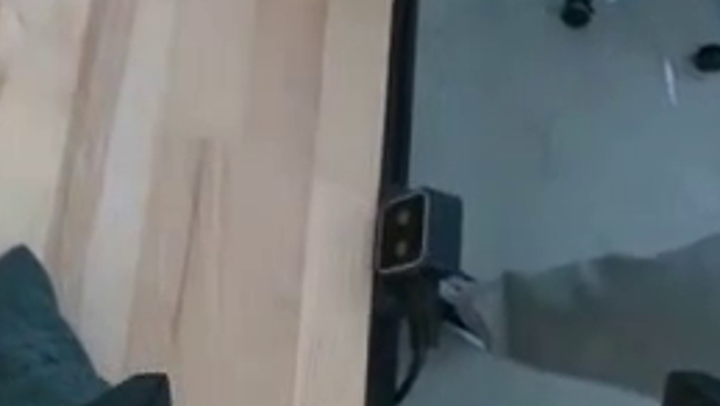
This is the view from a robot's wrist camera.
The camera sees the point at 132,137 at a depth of 478 millimeters.
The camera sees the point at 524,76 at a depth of 1888 millimeters.
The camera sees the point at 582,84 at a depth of 1969 millimeters.
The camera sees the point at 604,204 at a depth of 1910 millimeters.
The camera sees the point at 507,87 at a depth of 1851 millimeters.
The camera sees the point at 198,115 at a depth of 502 millimeters.
